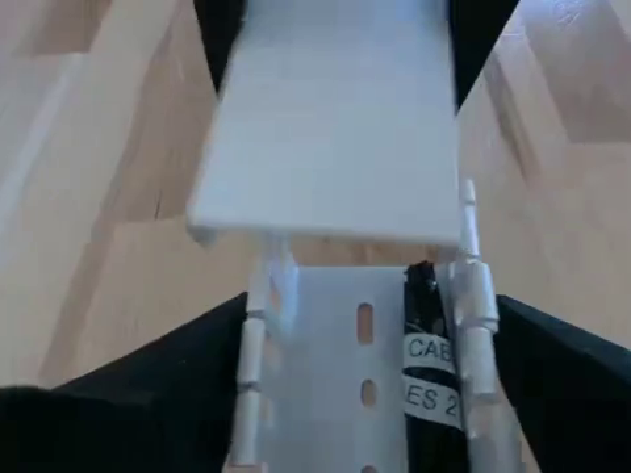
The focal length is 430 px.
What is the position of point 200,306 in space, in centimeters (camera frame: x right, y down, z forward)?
(-3.7, 2.3, 13.8)

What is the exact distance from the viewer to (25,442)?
0.04 meters

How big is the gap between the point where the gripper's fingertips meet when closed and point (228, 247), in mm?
63

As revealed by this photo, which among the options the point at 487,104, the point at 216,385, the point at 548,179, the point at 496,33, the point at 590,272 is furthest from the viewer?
the point at 487,104

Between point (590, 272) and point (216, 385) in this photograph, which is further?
point (590, 272)

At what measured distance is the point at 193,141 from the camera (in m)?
0.18

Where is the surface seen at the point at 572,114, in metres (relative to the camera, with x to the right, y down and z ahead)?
(0.100, -0.048, 0.161)

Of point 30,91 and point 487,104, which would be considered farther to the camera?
point 30,91

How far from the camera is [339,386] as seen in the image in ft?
0.32

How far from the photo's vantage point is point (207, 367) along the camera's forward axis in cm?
7.2

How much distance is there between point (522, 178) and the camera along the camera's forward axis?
0.486 feet

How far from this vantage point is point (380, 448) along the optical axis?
91mm

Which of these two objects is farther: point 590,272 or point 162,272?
point 162,272

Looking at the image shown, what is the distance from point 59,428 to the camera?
41 mm

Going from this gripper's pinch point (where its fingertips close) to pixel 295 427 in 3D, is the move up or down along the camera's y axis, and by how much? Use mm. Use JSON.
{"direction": "down", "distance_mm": 23}

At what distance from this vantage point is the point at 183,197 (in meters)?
0.16

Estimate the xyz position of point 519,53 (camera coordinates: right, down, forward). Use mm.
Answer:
(90, -81, 183)

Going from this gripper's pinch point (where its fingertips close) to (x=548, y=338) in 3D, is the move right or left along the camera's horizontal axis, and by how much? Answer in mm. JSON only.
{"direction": "right", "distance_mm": 28}

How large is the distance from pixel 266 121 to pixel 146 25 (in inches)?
7.31

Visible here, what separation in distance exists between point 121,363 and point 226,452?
3.0cm

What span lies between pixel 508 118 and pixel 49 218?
181 millimetres

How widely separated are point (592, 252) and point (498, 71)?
9.1cm

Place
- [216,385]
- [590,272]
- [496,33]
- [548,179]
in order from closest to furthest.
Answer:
1. [216,385]
2. [496,33]
3. [590,272]
4. [548,179]

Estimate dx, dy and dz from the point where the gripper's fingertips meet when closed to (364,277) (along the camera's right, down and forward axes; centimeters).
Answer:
(-0.2, -0.9, 0.4)

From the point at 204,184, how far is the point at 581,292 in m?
0.11

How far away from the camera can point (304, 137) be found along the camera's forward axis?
83mm
